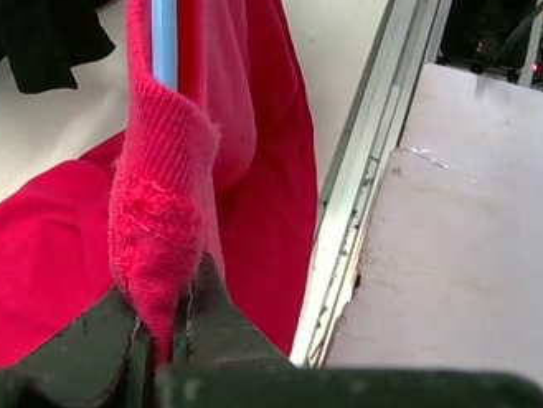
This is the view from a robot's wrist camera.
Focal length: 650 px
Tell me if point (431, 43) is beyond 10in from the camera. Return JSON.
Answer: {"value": true}
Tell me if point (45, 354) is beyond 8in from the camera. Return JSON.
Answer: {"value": false}
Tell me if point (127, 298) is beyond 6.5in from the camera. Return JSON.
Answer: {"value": false}
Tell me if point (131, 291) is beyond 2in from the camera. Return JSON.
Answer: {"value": true}
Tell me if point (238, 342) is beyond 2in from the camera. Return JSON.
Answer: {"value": true}
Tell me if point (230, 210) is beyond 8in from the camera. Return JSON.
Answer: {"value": true}
